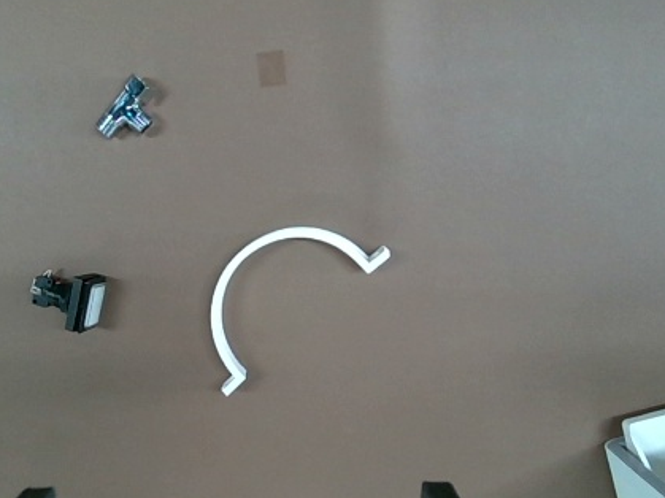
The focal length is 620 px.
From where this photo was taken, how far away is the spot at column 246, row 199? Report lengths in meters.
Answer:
0.556
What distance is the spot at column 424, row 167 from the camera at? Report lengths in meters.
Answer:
0.562
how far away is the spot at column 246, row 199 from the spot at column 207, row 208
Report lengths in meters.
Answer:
0.037
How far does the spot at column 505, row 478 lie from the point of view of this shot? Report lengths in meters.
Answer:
0.601
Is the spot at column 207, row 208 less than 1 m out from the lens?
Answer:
yes
